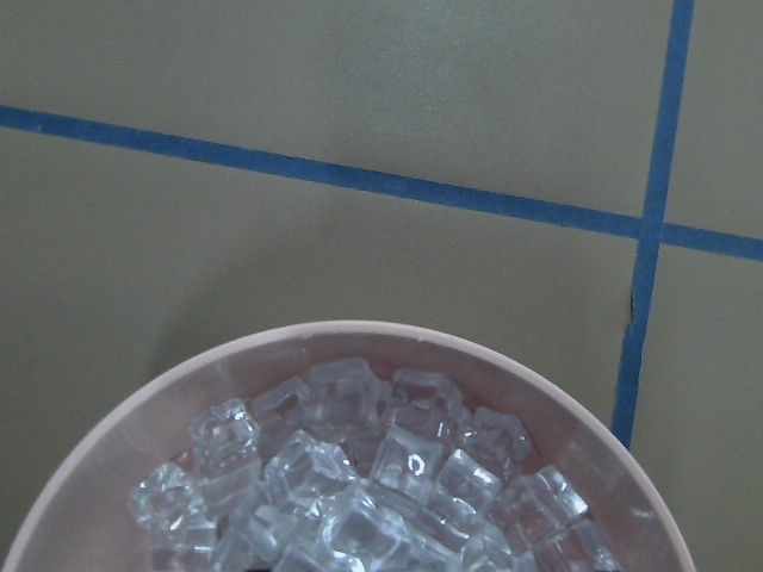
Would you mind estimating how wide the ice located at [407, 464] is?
2.1 centimeters
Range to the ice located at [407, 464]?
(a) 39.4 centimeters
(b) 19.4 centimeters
(b) 19.4 centimeters
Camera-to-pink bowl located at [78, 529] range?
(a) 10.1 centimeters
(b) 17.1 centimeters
(b) 17.1 centimeters
